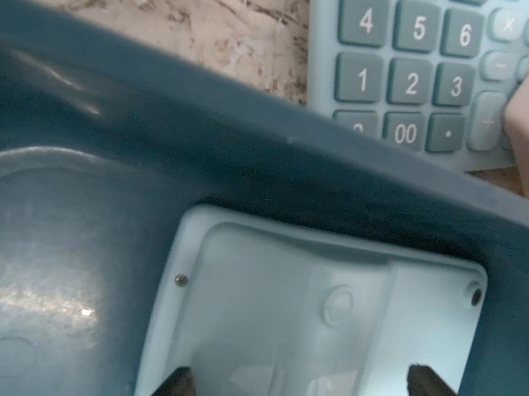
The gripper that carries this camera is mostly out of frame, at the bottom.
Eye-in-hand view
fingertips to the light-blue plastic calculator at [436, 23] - 49 mm to the right, 96 mm up, 63 mm forward
